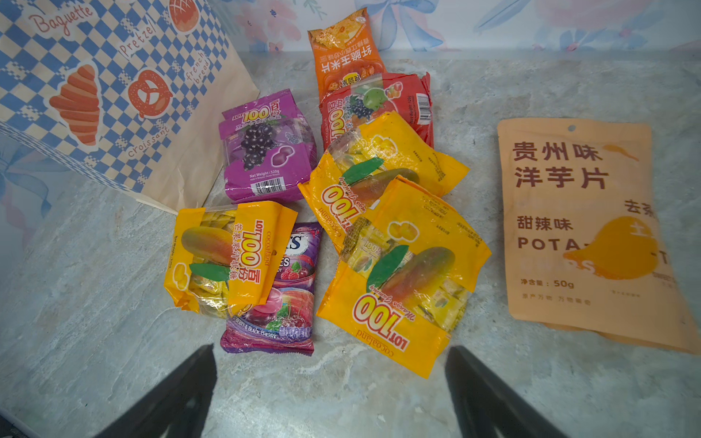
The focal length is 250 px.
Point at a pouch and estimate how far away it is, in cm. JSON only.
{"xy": [581, 219], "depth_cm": 27.3}
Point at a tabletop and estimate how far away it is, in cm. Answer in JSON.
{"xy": [95, 303], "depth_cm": 41.5}
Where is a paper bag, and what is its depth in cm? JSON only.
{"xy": [114, 95], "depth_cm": 26.2}
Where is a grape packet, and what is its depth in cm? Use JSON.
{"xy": [265, 152], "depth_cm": 36.9}
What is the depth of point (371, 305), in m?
0.260
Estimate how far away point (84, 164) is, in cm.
24.3
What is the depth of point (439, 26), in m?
0.435
